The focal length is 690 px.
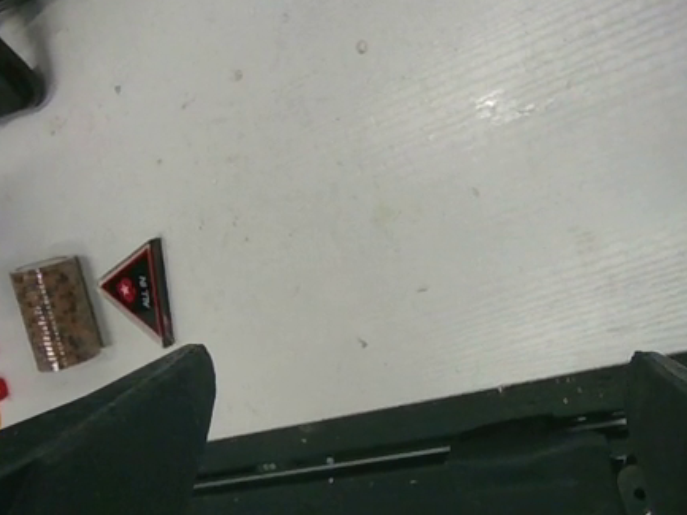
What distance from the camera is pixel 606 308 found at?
0.945ft

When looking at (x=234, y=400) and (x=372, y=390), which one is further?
(x=234, y=400)

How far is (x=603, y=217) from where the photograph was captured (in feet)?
0.918

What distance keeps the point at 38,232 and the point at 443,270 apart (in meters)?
0.312

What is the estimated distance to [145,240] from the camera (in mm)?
446

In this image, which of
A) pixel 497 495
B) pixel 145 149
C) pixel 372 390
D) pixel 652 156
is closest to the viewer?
pixel 652 156

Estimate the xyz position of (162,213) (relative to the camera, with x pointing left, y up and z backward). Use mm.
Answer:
(107, 26, -431)

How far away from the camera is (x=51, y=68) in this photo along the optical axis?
45.6 cm

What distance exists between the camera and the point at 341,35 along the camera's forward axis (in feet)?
1.089

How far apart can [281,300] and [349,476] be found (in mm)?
109

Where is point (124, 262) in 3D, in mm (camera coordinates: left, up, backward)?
(135, -3, -452)

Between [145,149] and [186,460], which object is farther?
[145,149]

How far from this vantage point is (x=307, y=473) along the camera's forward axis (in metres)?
0.416

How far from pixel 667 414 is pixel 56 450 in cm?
9.5

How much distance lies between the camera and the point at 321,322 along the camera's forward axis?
381mm

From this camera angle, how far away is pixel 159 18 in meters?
0.395

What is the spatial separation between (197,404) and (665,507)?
0.297ft

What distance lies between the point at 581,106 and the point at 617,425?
144 mm

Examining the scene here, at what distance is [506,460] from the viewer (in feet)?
1.100

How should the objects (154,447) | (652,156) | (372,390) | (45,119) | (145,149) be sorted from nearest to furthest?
(154,447) → (652,156) → (372,390) → (145,149) → (45,119)

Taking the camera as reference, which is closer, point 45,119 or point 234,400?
point 234,400

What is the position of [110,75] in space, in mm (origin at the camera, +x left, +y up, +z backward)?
(136, 107, -428)

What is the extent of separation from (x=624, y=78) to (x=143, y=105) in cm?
27.4
